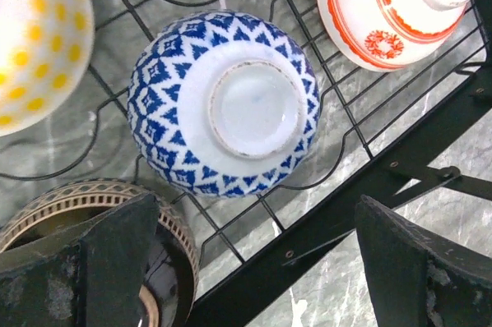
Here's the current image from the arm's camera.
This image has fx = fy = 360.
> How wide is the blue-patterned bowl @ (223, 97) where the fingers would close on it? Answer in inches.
4.0in.
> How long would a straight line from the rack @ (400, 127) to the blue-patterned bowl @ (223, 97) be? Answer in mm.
197mm.
